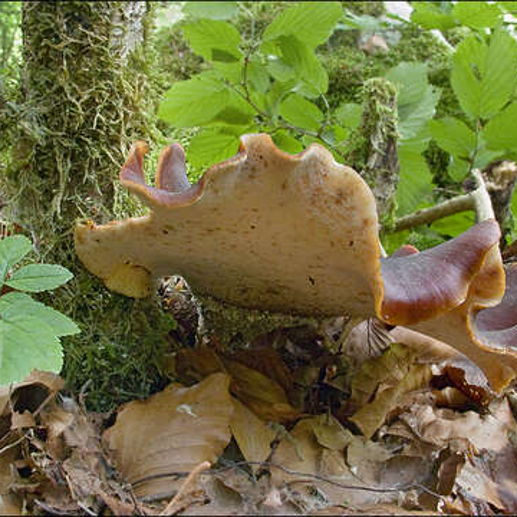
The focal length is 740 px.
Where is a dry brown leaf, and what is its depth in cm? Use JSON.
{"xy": [171, 432], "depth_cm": 33.4}
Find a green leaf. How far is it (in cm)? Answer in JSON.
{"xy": [10, 349], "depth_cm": 27.4}
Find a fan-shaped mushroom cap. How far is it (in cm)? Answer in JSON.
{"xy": [312, 252], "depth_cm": 29.7}
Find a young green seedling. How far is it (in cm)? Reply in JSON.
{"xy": [6, 319], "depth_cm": 29.0}
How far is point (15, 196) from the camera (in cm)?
39.3
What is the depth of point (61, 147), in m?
0.381
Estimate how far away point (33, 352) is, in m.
0.275
